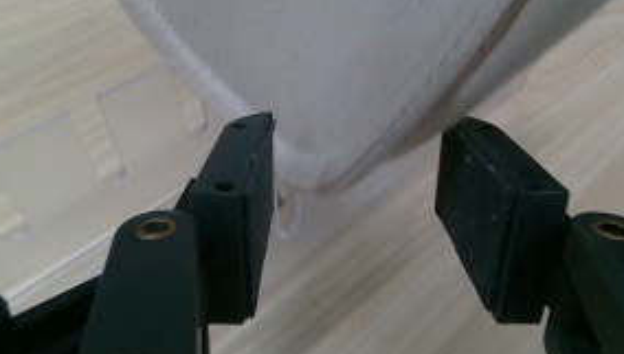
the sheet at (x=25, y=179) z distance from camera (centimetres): 17.0
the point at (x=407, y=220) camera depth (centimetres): 21.2
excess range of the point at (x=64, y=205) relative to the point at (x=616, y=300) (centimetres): 13.1
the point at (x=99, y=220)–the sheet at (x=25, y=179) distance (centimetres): 4.2
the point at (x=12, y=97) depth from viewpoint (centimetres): 26.9
